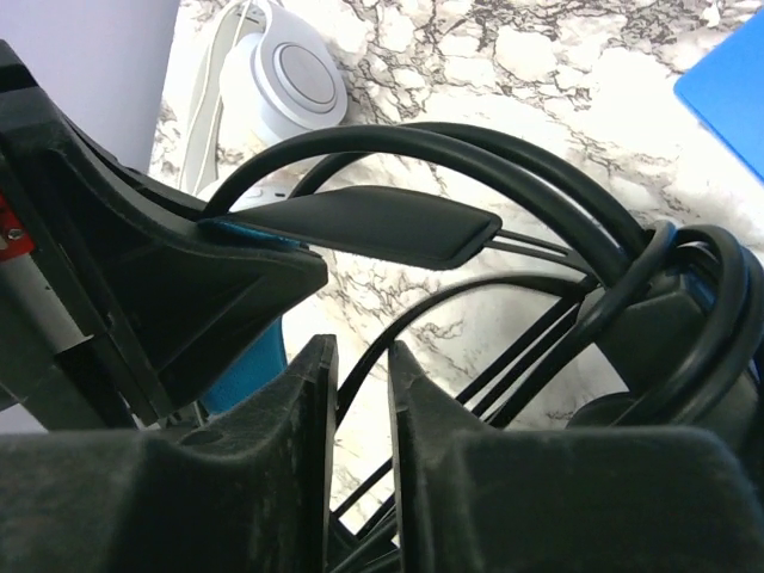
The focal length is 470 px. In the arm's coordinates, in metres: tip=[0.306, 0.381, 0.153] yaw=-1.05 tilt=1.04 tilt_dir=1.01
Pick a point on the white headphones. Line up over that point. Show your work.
White headphones: pixel (266, 66)
Going straight down, the gripper lands at: (532, 322)
Gap right in the picture ≈ -0.128 m
Gap up in the picture ≈ 0.153 m
Picture right, in the arm's axes = (cos(yaw), sin(yaw)) = (cos(-1.05), sin(-1.05)) = (0.498, -0.867)
Picture up, in the arm's axes = (-sin(yaw), cos(yaw)) = (0.867, 0.498)
Move = gap right · picture right + gap up · picture up = -0.128 · (0.498, -0.867) + 0.153 · (0.867, 0.498) = (0.069, 0.187) m
Goal = tip + move = (0.306, 0.381) + (0.069, 0.187) = (0.375, 0.568) m
Distance to move = √(0.069² + 0.187²) = 0.199 m
Lined up before moving (within 0.02 m)? 0.199 ≥ 0.02, so no
